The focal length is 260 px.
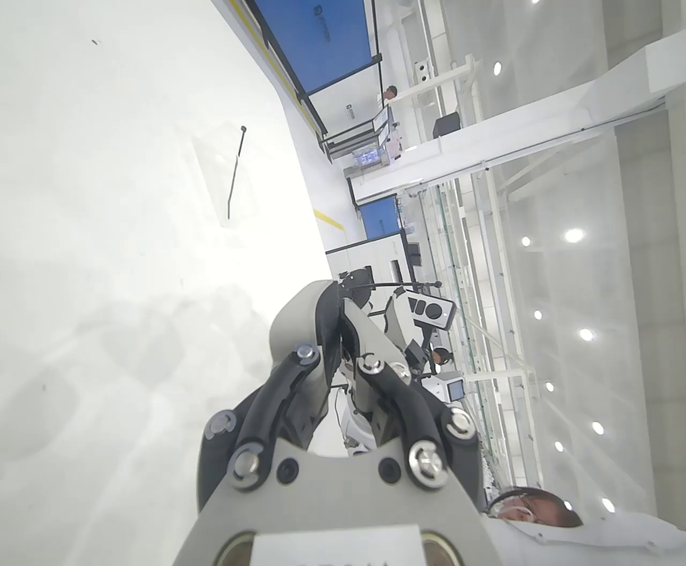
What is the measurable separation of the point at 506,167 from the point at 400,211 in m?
1.75

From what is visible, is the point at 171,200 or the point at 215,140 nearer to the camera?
the point at 171,200

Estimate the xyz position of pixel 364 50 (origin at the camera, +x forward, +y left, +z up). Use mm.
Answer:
(2085, -218, 2179)

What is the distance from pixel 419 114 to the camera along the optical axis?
4.07 m

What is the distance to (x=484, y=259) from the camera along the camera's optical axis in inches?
178.33

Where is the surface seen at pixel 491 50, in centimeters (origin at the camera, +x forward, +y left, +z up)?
(324.2, -210.3, 345.2)

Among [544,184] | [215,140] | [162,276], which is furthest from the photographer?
[544,184]

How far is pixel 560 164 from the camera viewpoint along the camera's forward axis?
281.1 centimetres

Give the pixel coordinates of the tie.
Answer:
[397, 284]

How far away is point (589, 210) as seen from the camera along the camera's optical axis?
2.58 metres

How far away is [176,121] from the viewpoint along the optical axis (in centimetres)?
22.8

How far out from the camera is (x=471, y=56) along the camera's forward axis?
134.65 inches

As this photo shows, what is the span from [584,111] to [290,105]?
8.936ft

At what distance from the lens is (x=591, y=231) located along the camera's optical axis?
2609 millimetres

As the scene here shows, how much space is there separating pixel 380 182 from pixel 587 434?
459.4cm

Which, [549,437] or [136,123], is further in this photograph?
[549,437]

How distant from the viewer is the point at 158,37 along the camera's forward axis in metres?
0.22

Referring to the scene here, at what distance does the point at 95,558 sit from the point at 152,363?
104 millimetres
